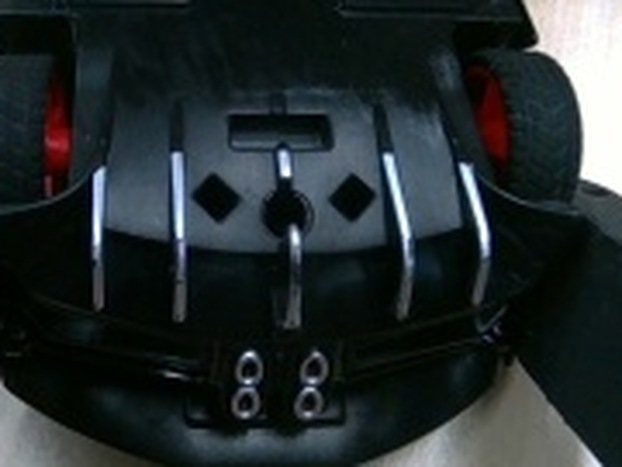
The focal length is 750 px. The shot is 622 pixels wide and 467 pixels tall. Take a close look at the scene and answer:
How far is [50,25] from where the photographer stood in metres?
0.076

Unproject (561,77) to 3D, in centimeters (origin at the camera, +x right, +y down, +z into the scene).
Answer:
(2.6, -1.6, 8.2)

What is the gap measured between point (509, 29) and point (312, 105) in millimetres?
27

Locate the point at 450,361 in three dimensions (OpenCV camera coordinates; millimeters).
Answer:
(15, 14, 86)

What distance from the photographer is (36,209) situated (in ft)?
0.220

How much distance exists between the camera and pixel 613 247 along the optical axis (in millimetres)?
77

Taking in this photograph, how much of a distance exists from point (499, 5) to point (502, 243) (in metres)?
0.028

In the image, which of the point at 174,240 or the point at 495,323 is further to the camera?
the point at 495,323

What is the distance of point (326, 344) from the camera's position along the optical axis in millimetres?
76

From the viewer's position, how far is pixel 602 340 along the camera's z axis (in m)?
0.080

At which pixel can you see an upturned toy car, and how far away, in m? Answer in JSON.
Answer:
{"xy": [257, 147], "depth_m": 0.072}

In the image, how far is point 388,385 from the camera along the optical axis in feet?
0.273

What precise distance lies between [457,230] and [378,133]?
0.012 meters

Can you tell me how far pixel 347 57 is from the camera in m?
0.078

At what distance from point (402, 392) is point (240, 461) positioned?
0.019 meters

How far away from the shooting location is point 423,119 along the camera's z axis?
0.250 feet
